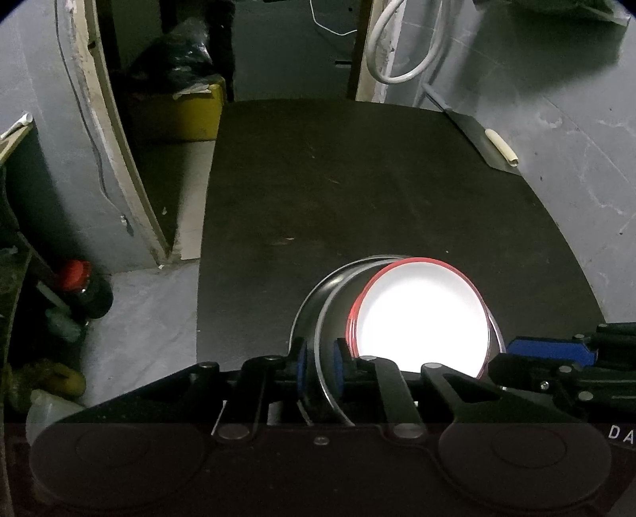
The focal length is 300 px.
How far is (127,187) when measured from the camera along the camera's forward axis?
2.461ft

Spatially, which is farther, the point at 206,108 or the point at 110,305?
the point at 206,108

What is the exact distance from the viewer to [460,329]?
15.6cm

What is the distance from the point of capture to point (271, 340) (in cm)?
22.0

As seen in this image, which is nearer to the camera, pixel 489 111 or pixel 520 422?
pixel 520 422

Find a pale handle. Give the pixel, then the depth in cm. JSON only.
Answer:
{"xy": [501, 147], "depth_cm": 42.1}

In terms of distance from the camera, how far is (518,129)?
388mm

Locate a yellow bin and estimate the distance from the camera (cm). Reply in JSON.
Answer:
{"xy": [191, 111], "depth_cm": 132.5}

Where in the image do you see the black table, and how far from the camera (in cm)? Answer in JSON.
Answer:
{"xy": [358, 179], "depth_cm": 33.3}

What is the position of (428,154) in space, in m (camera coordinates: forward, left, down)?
(0.386, -0.155, -0.169)

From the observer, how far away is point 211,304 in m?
0.230

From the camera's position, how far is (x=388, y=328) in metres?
0.155

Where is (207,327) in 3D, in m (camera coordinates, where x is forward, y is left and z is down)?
(0.218, 0.089, 0.044)

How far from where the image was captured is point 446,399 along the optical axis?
0.238ft

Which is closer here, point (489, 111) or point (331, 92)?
point (489, 111)

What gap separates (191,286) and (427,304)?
1.052m

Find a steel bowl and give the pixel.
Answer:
(314, 314)

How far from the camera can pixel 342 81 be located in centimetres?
96.3

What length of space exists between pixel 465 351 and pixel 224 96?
65.35 inches

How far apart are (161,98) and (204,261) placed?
1.501 metres

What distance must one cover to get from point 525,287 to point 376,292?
0.756 feet
